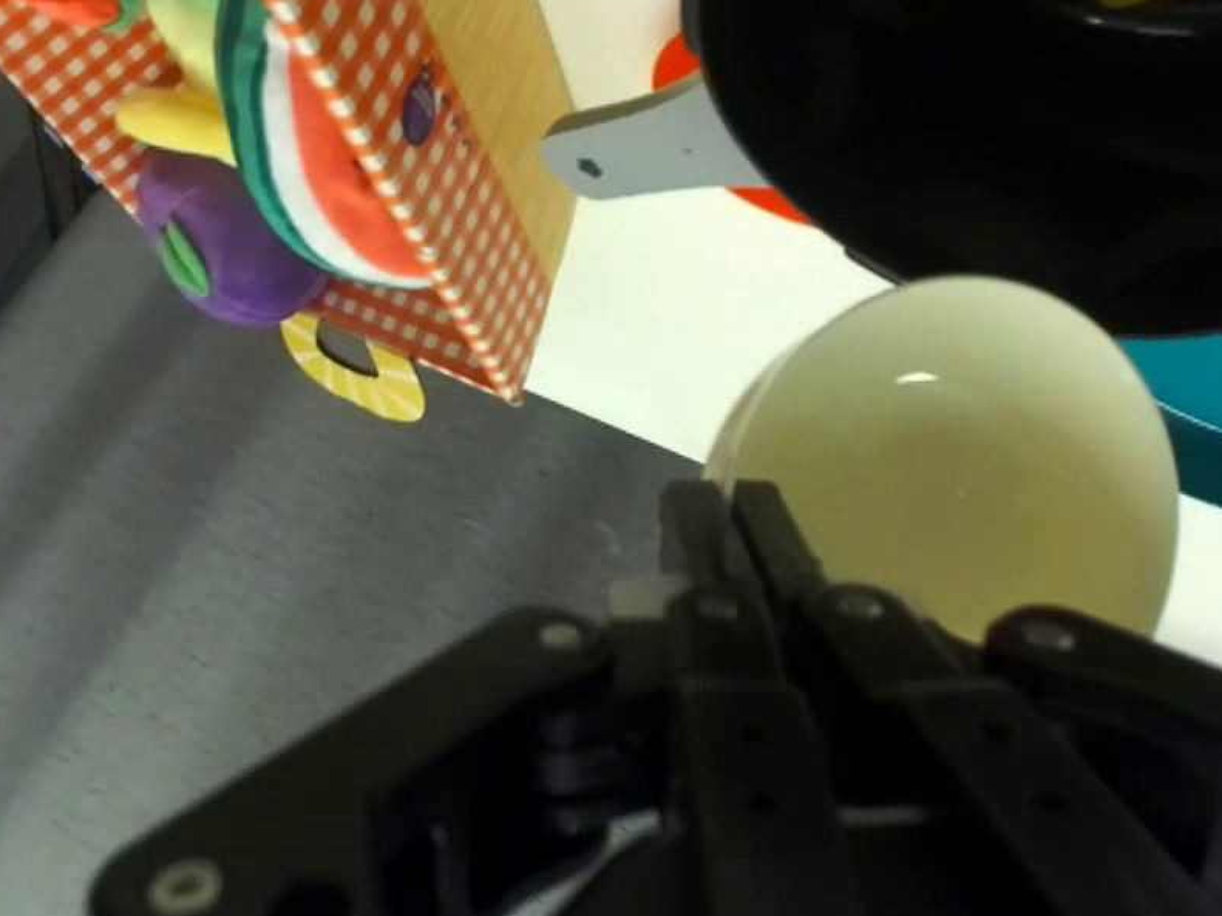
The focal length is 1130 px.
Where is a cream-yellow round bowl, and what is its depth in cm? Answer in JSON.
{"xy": [952, 433], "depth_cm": 18.5}
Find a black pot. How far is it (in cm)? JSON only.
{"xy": [1171, 158], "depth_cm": 21.9}
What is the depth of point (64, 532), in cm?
128.0
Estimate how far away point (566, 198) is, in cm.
41.0
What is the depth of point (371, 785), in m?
0.097
